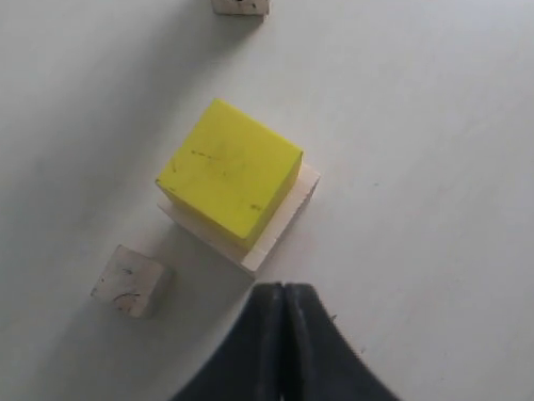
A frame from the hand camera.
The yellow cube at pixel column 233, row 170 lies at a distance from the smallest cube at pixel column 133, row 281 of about 137 mm.
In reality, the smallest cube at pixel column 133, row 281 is 45 mm wide.
